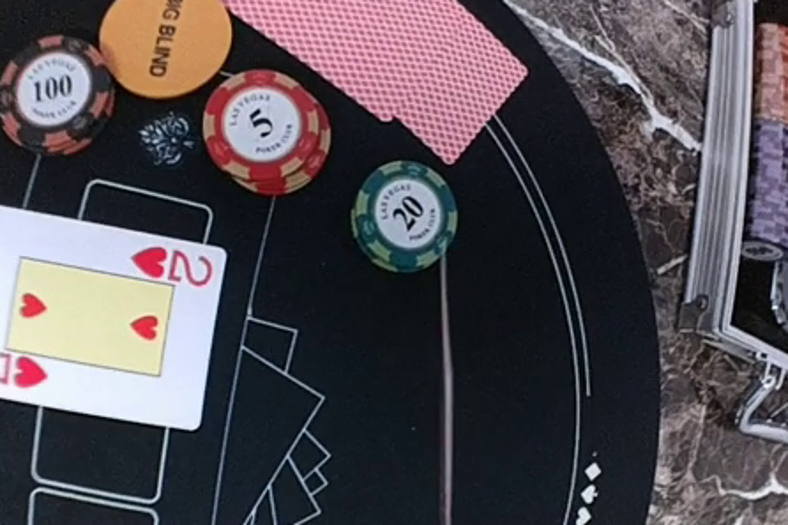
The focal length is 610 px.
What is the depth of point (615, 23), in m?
0.28
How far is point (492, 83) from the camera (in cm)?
24.4
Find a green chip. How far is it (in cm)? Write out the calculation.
Pixel: (405, 214)
Opposite edges: (404, 161), (404, 271)
Apparent size = 271 − 161 = 110 px
Real size ≈ 4.1 cm
Distance from the camera = focal length × real size / apparent size = 610 × 4.1 / 110 = 22.7 cm
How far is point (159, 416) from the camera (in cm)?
18.8
